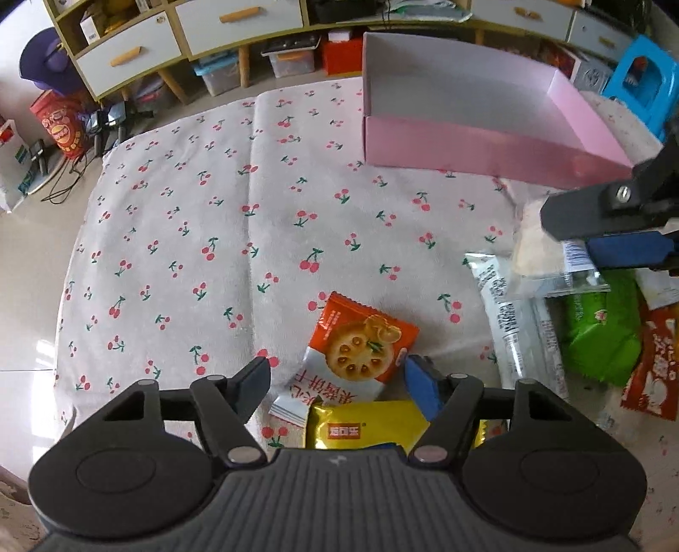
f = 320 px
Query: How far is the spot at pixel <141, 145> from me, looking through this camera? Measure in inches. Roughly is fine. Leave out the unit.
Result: 11
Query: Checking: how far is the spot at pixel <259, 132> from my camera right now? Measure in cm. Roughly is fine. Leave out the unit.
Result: 26
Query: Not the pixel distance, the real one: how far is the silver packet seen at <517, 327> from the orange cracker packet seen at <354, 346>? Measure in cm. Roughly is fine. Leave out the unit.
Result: 8
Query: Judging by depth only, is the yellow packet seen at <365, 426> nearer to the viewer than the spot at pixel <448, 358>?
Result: Yep.
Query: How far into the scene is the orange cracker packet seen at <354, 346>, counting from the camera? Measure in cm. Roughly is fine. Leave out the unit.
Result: 16
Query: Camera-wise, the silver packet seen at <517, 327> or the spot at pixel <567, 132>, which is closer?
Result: silver packet seen at <517, 327>
